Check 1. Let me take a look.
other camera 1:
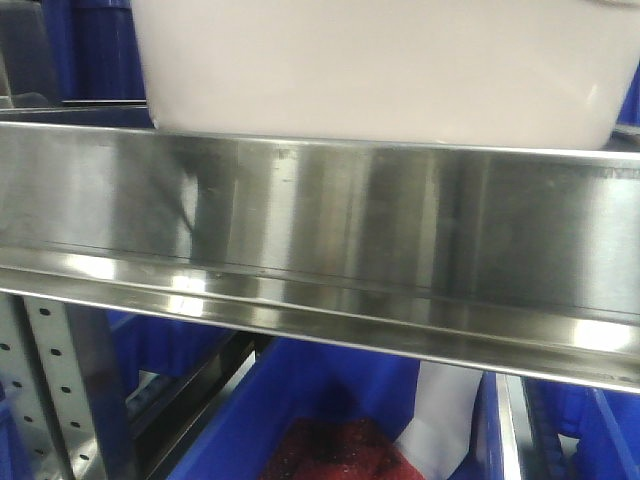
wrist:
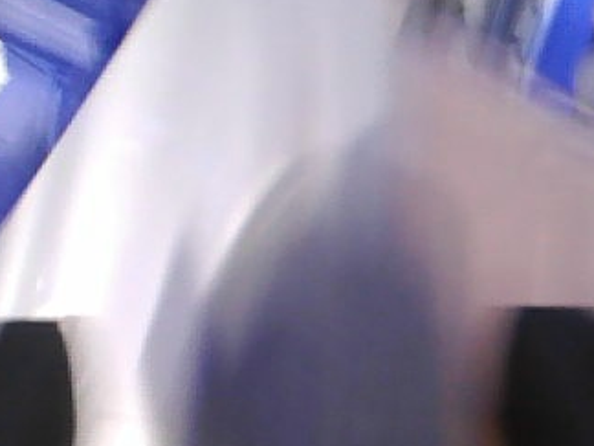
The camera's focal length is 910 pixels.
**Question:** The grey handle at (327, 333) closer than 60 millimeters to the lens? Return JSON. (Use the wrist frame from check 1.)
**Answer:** {"answer": false}

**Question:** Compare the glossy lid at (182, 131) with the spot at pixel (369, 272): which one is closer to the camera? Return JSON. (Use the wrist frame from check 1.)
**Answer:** {"answer": "spot at pixel (369, 272)"}

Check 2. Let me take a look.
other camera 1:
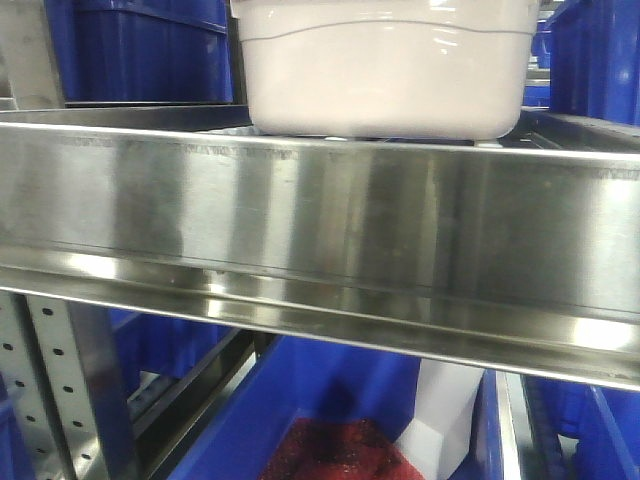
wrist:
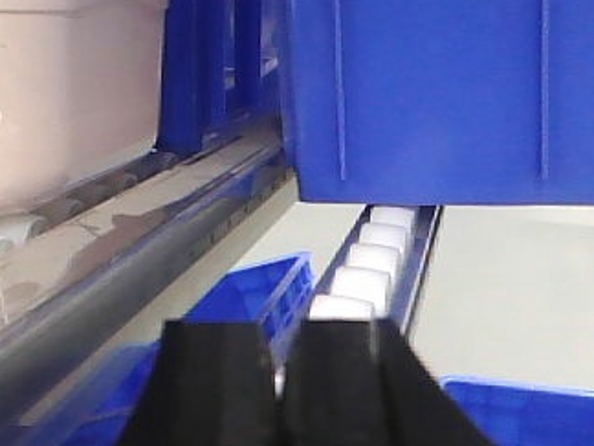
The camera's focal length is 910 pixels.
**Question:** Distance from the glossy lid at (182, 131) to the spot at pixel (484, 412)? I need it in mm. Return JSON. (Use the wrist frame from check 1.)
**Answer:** {"answer_mm": 75}

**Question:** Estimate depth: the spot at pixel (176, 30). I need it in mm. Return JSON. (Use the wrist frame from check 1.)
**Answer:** {"answer_mm": 190}

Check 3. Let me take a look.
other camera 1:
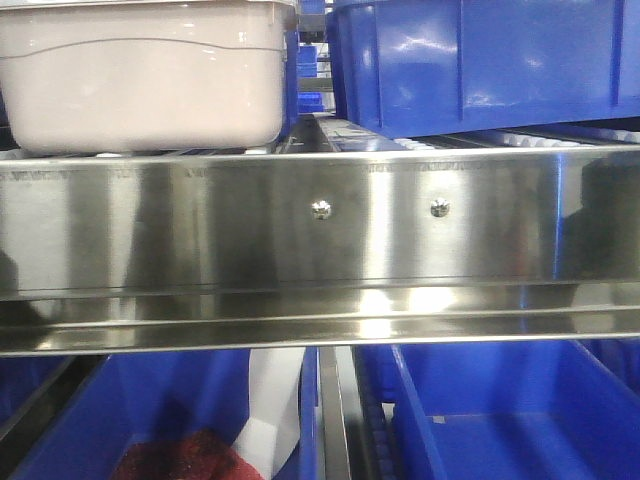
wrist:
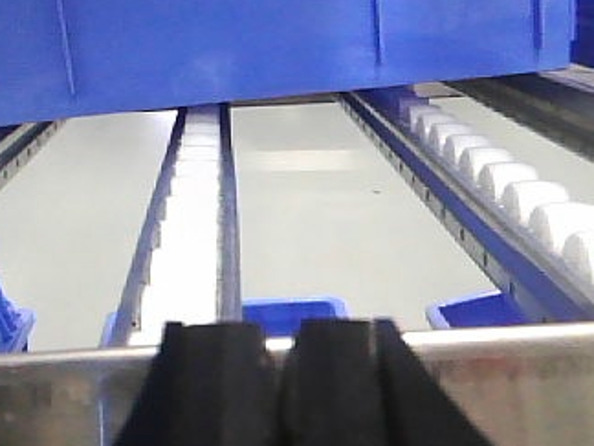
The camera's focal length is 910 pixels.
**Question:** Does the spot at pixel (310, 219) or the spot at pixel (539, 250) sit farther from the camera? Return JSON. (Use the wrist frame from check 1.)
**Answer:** {"answer": "spot at pixel (539, 250)"}

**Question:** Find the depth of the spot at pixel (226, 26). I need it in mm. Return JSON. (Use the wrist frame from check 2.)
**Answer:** {"answer_mm": 611}

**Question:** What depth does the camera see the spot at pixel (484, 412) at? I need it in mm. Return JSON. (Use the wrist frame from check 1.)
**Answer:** {"answer_mm": 122}

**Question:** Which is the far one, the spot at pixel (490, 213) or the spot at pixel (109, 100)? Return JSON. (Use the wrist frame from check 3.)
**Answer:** {"answer": "spot at pixel (109, 100)"}

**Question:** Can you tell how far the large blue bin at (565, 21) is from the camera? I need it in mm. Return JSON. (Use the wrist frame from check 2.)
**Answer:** {"answer_mm": 425}

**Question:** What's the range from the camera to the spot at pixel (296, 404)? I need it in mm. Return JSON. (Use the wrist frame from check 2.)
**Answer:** {"answer_mm": 99}

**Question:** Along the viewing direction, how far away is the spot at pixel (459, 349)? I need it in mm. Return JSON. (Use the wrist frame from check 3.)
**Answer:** {"answer_mm": 157}

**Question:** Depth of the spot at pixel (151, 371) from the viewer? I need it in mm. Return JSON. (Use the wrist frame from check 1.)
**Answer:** {"answer_mm": 146}

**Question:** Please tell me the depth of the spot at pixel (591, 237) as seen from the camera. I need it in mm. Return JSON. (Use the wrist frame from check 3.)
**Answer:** {"answer_mm": 335}

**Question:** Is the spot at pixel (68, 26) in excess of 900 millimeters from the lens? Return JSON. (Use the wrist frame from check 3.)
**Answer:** {"answer": false}

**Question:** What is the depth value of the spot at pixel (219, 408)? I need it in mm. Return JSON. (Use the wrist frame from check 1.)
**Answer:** {"answer_mm": 133}

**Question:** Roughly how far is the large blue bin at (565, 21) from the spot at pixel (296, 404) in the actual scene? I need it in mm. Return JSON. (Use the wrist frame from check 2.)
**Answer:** {"answer_mm": 368}

